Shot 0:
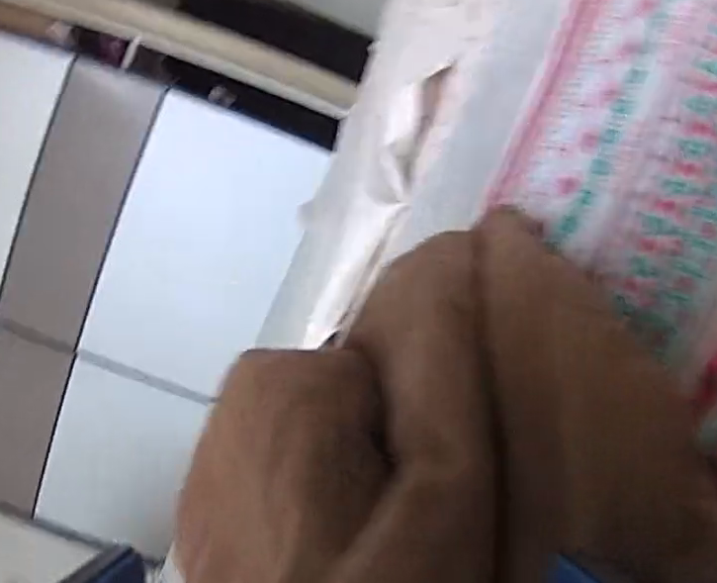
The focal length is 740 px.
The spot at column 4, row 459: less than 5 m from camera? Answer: Yes
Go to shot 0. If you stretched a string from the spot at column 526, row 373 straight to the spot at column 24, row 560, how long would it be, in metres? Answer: 2.53 m
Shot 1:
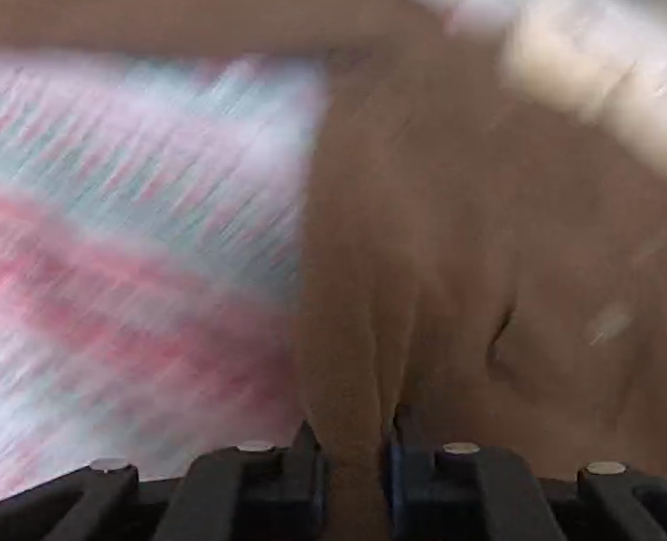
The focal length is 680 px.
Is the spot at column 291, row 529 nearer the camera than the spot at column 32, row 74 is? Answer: Yes
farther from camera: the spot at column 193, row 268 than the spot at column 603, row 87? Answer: No
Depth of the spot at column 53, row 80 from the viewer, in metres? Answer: 0.33 m
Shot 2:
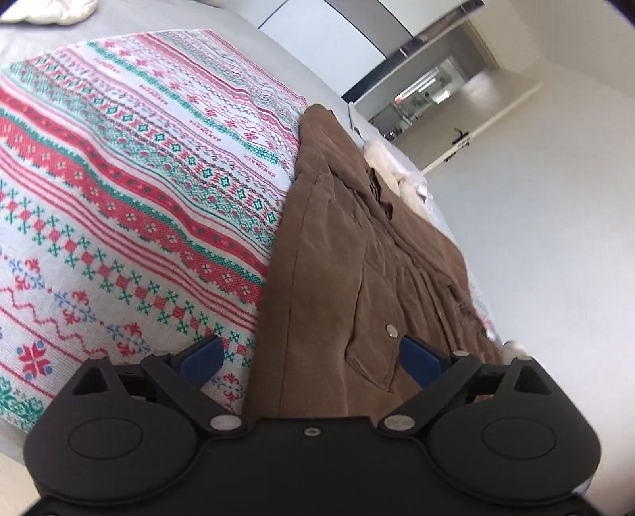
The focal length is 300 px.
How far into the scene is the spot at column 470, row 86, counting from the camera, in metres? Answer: 2.27 m
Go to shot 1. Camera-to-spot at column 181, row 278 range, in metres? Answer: 0.28 m
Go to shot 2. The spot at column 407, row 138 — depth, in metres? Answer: 2.67 m
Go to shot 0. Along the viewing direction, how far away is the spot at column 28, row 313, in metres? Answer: 2.11 m
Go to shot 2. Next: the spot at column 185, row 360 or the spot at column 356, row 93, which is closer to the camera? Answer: The spot at column 185, row 360
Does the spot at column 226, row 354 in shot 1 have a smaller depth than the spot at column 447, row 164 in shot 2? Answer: Yes
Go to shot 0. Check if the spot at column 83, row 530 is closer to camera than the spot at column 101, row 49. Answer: No
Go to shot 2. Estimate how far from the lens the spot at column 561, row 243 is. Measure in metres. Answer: 1.25 m
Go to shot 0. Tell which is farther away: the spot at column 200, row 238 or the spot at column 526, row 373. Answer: The spot at column 200, row 238
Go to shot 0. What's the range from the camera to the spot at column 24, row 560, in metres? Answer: 2.23 m
